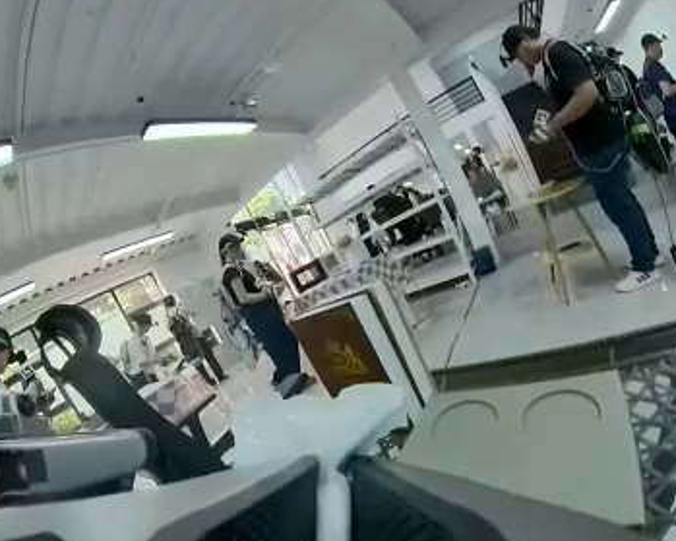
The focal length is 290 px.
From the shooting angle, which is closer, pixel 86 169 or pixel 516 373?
pixel 516 373

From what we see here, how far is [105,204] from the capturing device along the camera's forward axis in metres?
3.04

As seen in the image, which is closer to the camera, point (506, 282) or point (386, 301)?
point (386, 301)

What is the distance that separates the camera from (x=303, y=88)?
3.15 meters

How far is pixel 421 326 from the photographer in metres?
2.57

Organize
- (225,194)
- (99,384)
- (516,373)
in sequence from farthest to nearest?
(225,194)
(99,384)
(516,373)

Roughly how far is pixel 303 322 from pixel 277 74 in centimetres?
312.5

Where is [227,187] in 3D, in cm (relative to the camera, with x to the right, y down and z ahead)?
(-176.0, -136.5, 455.4)

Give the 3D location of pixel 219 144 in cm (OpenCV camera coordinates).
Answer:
(-142.4, -156.0, 337.7)

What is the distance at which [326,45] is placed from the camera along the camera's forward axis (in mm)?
2596

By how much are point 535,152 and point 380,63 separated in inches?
135.75

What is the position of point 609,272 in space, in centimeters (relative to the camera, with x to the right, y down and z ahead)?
(194.8, -5.5, 166.5)

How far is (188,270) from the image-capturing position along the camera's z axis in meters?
5.03

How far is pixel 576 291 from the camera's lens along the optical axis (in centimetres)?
170.6

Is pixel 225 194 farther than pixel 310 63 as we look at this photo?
Yes

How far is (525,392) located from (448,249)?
3912mm

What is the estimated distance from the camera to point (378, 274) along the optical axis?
2.47 metres

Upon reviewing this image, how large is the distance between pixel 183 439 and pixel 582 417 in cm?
91.3

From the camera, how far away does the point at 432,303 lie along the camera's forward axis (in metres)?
3.02

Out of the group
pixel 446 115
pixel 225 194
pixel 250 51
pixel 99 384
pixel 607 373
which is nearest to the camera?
pixel 607 373

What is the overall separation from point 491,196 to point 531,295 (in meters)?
2.05

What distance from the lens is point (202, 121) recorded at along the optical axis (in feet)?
7.68

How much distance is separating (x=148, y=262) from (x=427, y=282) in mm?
4650
